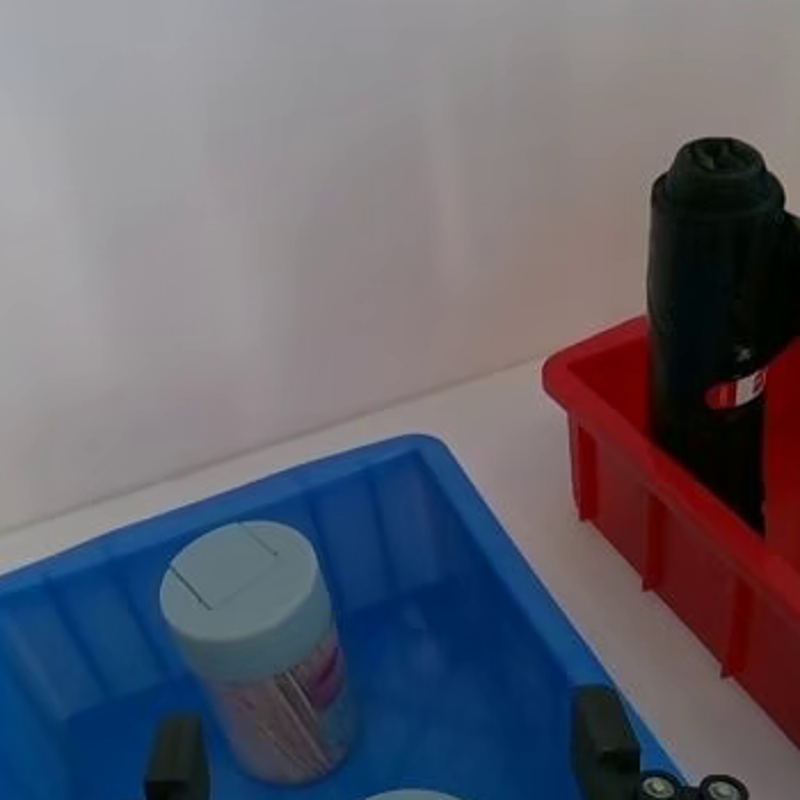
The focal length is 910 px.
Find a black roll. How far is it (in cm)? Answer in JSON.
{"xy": [730, 261], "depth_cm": 26.0}
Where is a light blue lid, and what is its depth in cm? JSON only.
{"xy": [243, 593], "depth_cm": 26.2}
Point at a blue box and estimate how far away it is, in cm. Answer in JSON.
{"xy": [467, 661], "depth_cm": 32.9}
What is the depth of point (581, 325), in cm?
47.9
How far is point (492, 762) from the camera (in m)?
0.296
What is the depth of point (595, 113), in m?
0.416
